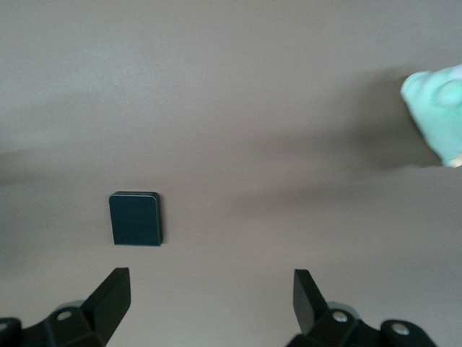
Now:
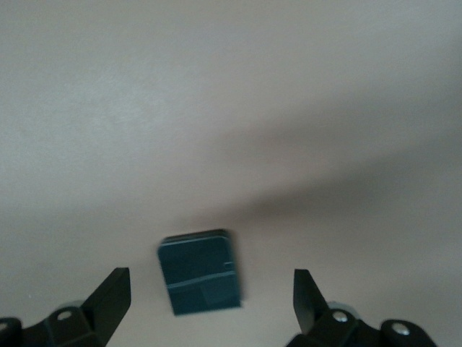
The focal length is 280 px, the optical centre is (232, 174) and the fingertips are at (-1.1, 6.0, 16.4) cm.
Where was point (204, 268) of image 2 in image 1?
[139, 217]
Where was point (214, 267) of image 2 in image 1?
[146, 217]
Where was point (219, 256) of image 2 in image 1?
[151, 210]
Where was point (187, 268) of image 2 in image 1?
[128, 214]
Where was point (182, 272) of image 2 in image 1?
[124, 216]
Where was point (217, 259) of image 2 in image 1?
[149, 212]
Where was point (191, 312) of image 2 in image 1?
[126, 244]
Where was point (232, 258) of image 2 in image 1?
[158, 214]
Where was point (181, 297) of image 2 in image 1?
[121, 233]
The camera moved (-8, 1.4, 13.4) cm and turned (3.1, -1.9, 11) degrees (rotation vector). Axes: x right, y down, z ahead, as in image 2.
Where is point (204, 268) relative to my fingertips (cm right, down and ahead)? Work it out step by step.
Same point in image 1: (139, 217)
Lens distortion: small
Without the rotation = (139, 217) rotated by (-3.1, 1.9, -11) degrees = (159, 248)
Shift in x = 159 - 204 = -45 px
Pixels from centre = 159 - 232 = -73 px
Depth = (focal length * move right - pixels from centre * move ahead) / shift = (280 * (-8) - (-73) * 13.4) / (-45) = (-2240 - (-978.2)) / (-45) = -1261.8 / (-45) = 28.0 cm
Right of the camera = (x - centre x) * depth / focal length = (204 - 232) * 28.0 / 280 = -2.8 cm
Down from the camera = (y - centre y) * depth / focal length = (268 - 174) * 28.0 / 280 = 9.4 cm
From the fingertips = (right, down, depth) - fingertips = (-2.8, 9.4, 28.0) - (-1.1, 6.0, 16.4) = (-1.7, 3.4, 11.6) cm
Would closing now pinch that exact spot? no
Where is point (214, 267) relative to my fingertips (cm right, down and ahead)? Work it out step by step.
Same point in image 1: (146, 217)
Lens distortion: small
Without the rotation = (146, 217) rotated by (-3.1, 1.9, -11) degrees = (166, 247)
Shift in x = 166 - 214 = -48 px
Pixels from centre = 166 - 232 = -66 px
Depth = (focal length * move right - pixels from centre * move ahead) / shift = (280 * (-8) - (-66) * 13.4) / (-48) = (-2240 - (-884.4)) / (-48) = -1355.6 / (-48) = 28.2 cm
Right of the camera = (x - centre x) * depth / focal length = (214 - 232) * 28.2 / 280 = -1.8 cm
Down from the camera = (y - centre y) * depth / focal length = (267 - 174) * 28.2 / 280 = 9.4 cm
From the fingertips = (right, down, depth) - fingertips = (-1.8, 9.4, 28.2) - (-1.1, 6.0, 16.4) = (-0.7, 3.4, 11.8) cm
Would closing now pinch that exact spot? no
